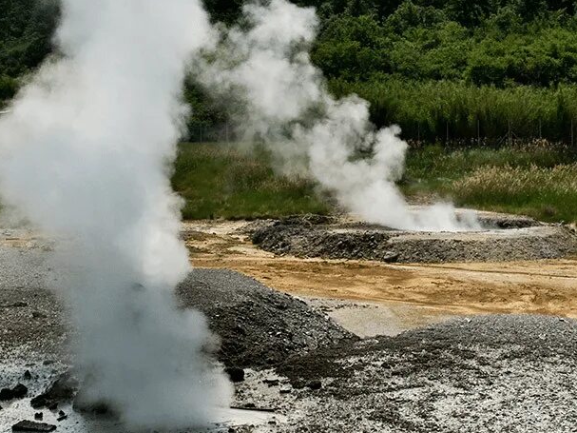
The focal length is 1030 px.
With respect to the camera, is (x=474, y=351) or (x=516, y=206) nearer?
(x=474, y=351)

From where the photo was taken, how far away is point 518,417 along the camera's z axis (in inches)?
408

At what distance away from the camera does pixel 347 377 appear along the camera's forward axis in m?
12.1

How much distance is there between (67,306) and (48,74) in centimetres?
525

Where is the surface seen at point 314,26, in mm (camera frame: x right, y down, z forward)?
(1245, -9083, 49658)

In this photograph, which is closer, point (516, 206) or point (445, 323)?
point (445, 323)

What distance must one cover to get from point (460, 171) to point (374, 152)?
22.7ft

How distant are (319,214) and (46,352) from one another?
24456 millimetres

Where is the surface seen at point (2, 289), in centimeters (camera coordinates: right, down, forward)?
(-485, 125, 1806)

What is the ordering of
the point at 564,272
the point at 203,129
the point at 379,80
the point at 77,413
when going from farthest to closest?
the point at 379,80 > the point at 203,129 > the point at 564,272 > the point at 77,413

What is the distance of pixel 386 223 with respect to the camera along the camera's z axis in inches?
1317

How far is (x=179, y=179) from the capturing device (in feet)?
145

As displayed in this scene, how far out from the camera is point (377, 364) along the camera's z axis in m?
12.6

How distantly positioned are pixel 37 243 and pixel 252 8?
9.68m

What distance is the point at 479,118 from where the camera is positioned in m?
49.8

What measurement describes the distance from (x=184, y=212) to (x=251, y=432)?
1177 inches

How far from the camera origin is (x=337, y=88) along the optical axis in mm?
45667

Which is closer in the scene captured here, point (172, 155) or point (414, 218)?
point (172, 155)

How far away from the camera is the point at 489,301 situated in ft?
65.3

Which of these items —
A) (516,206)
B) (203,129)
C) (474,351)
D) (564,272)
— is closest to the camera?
(474,351)

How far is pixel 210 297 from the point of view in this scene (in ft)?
49.6

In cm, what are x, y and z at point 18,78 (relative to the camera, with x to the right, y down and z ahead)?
(-470, -241, 1859)

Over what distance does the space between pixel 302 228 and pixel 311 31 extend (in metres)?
14.9
